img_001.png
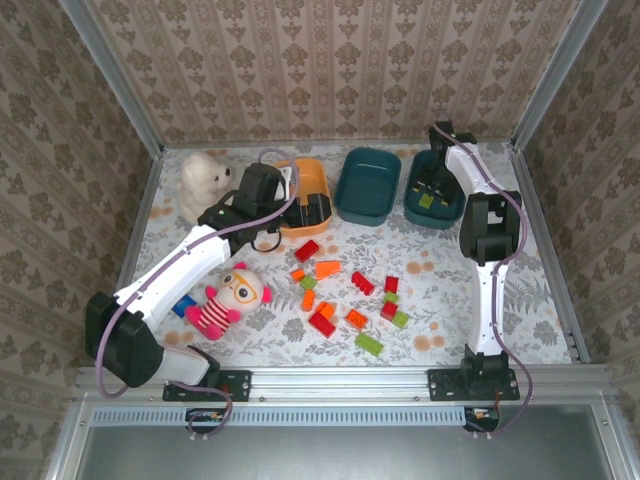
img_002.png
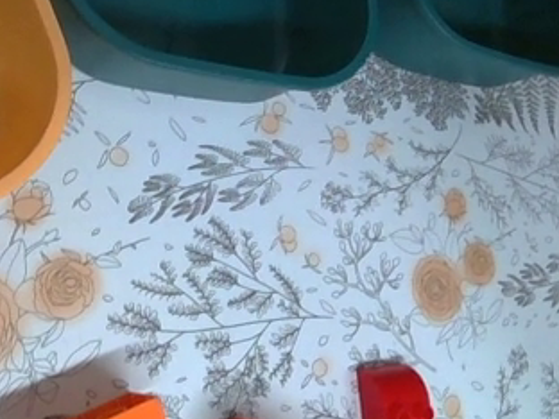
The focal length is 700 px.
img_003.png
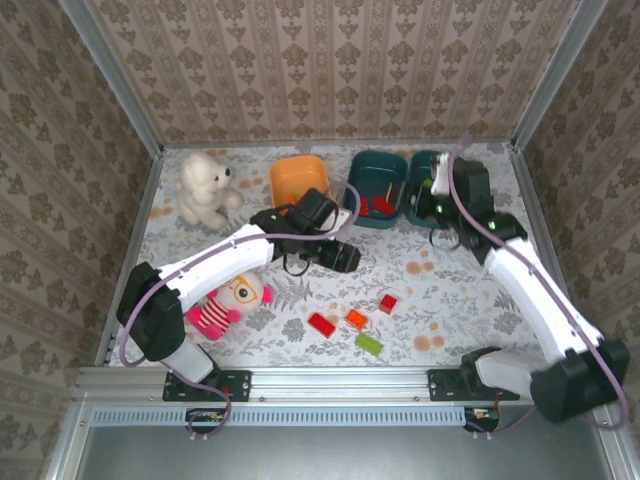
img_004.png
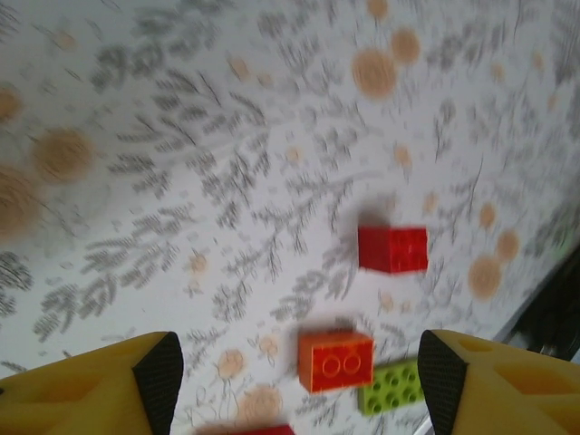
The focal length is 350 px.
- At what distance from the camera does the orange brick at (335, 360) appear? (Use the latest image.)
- 23.5 centimeters
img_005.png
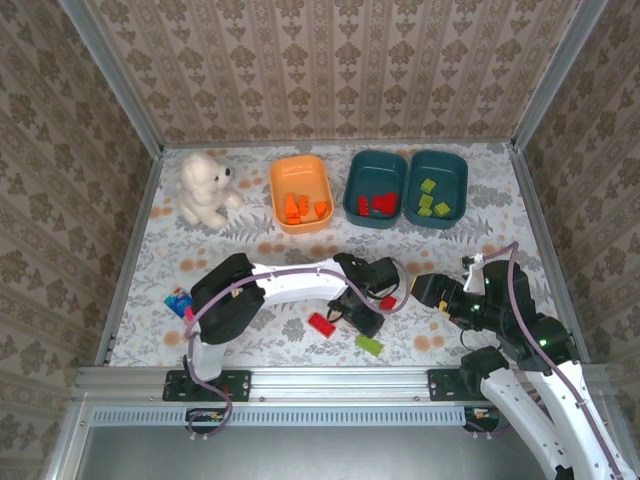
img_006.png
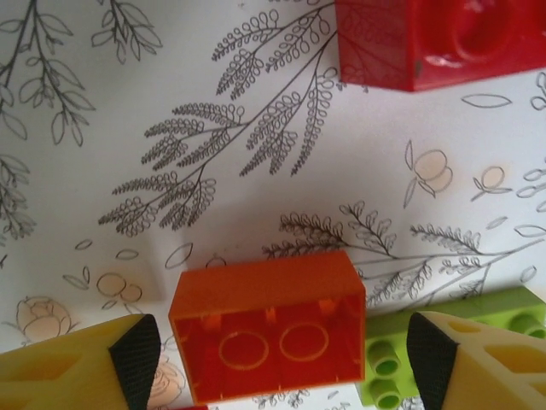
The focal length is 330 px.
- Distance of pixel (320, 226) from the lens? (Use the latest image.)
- 9.9 centimeters
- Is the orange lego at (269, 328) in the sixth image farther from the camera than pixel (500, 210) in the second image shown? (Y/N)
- N
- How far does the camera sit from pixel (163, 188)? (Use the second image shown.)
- 33.6 centimeters
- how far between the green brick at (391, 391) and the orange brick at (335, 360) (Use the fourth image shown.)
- 6.6 centimeters
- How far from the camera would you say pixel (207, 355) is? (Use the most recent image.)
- 9.0 centimeters
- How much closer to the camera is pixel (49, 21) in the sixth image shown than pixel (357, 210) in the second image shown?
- 32.6 centimeters
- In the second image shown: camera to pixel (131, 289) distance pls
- 31.9 centimeters
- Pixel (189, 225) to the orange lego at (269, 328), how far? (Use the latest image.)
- 3.6 centimeters
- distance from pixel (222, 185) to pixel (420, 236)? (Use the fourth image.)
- 13.7 centimeters
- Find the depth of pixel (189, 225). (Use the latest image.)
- 9.5 centimeters
